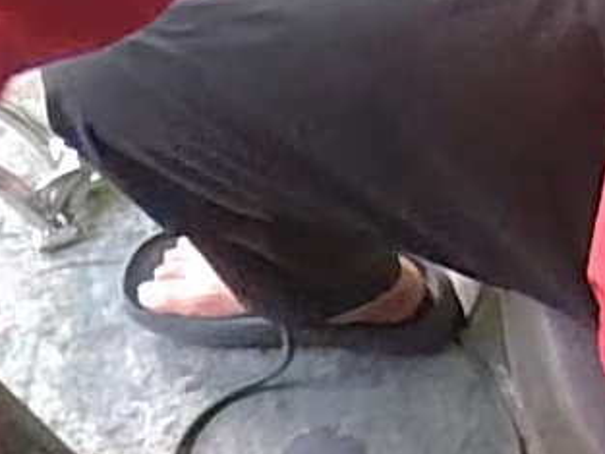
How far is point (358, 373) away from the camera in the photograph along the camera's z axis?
3.167 ft

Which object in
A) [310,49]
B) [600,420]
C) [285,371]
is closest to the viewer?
[310,49]

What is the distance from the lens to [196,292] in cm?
93.5

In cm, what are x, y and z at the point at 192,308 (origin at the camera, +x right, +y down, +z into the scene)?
(-9.6, 7.1, 93.9)

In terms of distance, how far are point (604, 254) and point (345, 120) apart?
13.6cm

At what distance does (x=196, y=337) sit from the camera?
0.98 metres

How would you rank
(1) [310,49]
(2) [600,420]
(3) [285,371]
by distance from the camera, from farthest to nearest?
(3) [285,371] > (2) [600,420] > (1) [310,49]

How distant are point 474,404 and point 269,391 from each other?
182mm

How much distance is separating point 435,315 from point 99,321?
0.31 metres

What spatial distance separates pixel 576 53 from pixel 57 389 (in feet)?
2.10

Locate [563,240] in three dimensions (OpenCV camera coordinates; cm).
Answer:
(13.2, 0.7, 53.9)

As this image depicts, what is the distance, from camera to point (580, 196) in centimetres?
53.2

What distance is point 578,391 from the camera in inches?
22.31

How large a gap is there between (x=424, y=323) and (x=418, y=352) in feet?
0.10

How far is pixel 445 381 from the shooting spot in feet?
3.12

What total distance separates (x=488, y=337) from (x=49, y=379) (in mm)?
400

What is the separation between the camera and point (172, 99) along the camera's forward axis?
0.50 m

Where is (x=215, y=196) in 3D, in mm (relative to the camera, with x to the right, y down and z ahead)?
(-44, -16, 548)

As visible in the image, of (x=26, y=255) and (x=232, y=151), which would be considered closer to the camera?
(x=232, y=151)

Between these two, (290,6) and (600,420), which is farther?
(600,420)

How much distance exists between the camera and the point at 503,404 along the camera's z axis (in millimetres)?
938

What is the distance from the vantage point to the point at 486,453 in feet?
3.02

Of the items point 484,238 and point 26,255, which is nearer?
point 484,238
